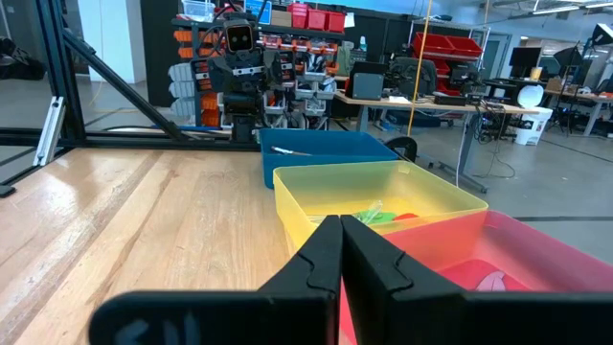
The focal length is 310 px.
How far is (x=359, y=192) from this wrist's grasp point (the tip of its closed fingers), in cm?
43.9

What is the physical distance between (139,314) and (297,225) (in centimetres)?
35.1

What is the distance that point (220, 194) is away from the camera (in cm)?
52.9

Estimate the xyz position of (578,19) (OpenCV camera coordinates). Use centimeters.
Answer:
(398.9, -228.7, 452.2)

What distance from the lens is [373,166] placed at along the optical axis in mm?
535

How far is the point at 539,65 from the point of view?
15.283 feet

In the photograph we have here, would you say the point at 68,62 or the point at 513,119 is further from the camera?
the point at 513,119

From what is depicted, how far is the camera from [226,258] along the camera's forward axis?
37.1 centimetres

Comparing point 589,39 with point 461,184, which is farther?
point 589,39

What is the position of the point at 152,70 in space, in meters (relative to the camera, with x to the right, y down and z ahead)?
(-1.901, -1.290, 3.791)

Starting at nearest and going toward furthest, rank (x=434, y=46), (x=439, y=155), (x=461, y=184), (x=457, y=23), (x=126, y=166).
(x=126, y=166)
(x=461, y=184)
(x=439, y=155)
(x=434, y=46)
(x=457, y=23)

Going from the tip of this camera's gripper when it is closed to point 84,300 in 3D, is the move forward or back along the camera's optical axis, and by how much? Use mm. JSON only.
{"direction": "forward", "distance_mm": 184}

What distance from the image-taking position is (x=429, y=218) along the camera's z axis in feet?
1.201

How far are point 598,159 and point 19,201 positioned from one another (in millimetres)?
5785

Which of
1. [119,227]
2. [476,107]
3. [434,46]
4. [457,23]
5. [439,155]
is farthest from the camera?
[457,23]

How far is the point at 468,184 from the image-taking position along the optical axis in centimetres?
294.6

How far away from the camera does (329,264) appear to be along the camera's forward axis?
0.069 meters

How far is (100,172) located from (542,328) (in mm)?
672

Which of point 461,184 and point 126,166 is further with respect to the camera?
point 461,184

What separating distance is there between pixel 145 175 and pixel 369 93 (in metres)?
1.952

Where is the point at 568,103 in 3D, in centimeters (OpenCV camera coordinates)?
(416.3, -113.9, 489.5)

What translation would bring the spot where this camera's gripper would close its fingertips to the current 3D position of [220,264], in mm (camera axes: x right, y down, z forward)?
(-111, 85, 252)

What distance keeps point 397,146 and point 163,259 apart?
2.061ft

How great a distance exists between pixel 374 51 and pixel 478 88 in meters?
1.648

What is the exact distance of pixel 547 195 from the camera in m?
2.902

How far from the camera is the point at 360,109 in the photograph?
2583 millimetres

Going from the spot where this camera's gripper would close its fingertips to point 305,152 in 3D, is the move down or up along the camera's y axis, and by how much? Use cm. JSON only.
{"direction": "up", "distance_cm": 7.1}
